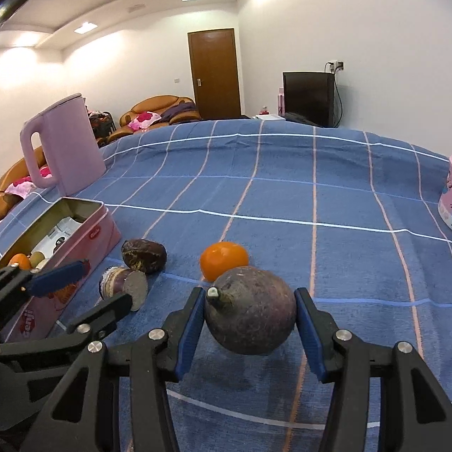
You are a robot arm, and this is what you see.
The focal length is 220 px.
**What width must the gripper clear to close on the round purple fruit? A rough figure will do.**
45mm.

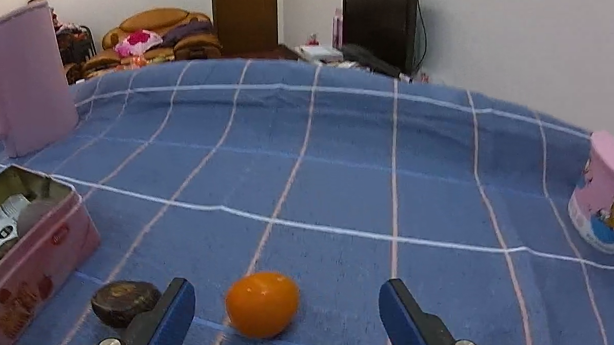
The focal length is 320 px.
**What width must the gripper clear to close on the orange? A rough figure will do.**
37mm.

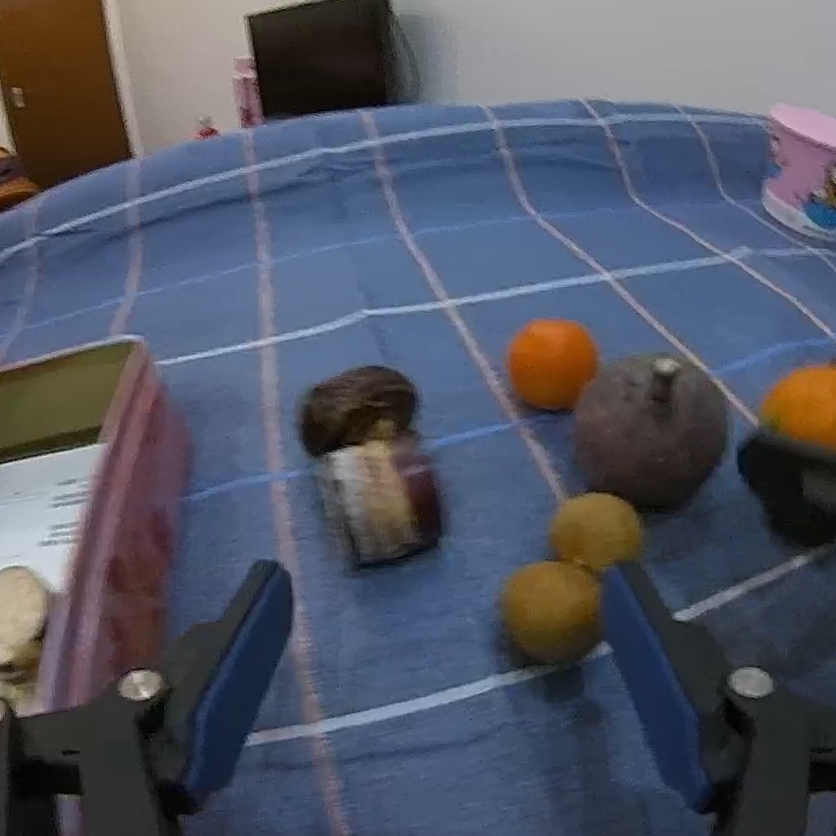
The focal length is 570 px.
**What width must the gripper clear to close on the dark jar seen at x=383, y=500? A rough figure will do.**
32mm.

